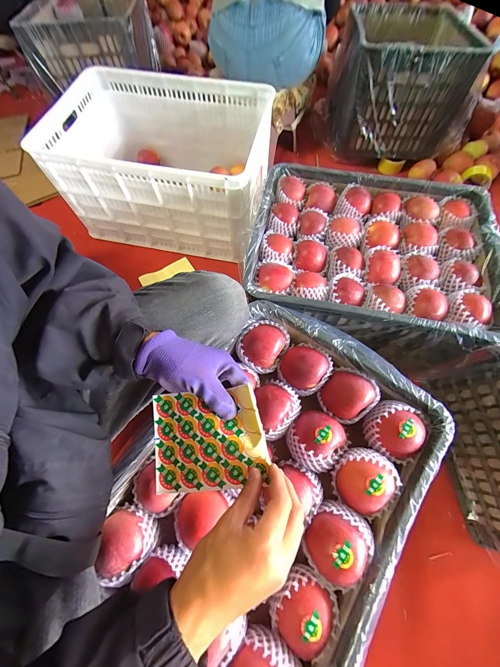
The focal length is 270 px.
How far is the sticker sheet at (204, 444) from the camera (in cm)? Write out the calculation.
Endpoints: (154, 438), (266, 438)
True size ≈ 13.5 cm
Apparent size = 266 - 154 = 112 px
Depth = focal length · true size / apparent size = 270 · 13.5 / 112 = 32.5 cm
